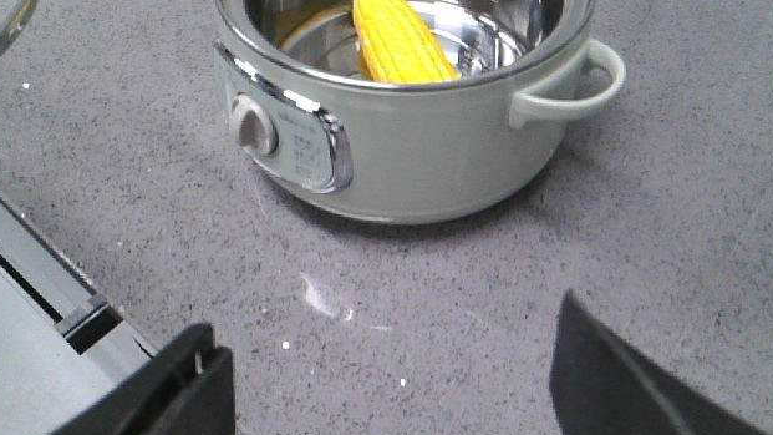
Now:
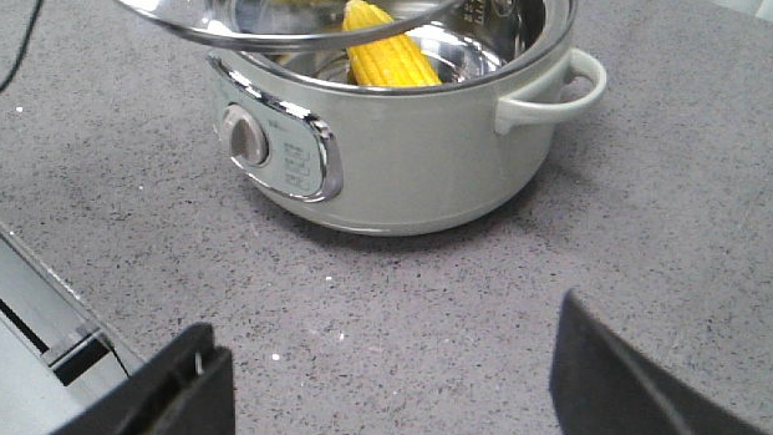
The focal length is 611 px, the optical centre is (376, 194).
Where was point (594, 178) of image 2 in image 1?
[607, 165]
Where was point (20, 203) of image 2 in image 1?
[30, 185]
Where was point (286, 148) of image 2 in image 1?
[296, 141]
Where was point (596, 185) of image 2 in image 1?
[609, 171]
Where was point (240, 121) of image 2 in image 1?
[249, 112]
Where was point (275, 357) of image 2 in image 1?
[286, 345]
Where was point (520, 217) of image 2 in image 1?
[531, 205]
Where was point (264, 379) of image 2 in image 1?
[275, 367]
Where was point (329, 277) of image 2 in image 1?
[338, 264]
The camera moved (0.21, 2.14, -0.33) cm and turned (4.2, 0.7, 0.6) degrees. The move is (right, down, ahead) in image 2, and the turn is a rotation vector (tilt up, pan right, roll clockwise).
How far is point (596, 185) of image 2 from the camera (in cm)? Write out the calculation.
In image 1: (609, 171)
Lens distortion: small
With the camera's turn undone = (609, 171) rotated by (-4.2, -0.7, -0.6) degrees = (600, 213)
Parallax in y = 213 − 185 = 28 px
Pixels from centre = 213 − 194 = 19 px
Depth = (focal length × move down − pixels from centre × move ahead) ÷ parallax = (611 × 2.14 − 19 × (-0.33)) ÷ 28 = (1307.54 − (-6.27)) ÷ 28 = 1313.81 ÷ 28 = 46.9 cm
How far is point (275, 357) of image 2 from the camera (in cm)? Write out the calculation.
In image 1: (286, 345)
Lens distortion: small
With the camera's turn undone = (286, 345) rotated by (-4.2, -0.7, -0.6) degrees = (278, 395)
Parallax in y = 395 − 357 = 38 px
Pixels from centre = 395 − 194 = 201 px
Depth = (focal length × move down − pixels from centre × move ahead) ÷ parallax = (611 × 2.14 − 201 × (-0.33)) ÷ 38 = (1307.54 − (-66.33)) ÷ 38 = 1373.87 ÷ 38 = 36.2 cm
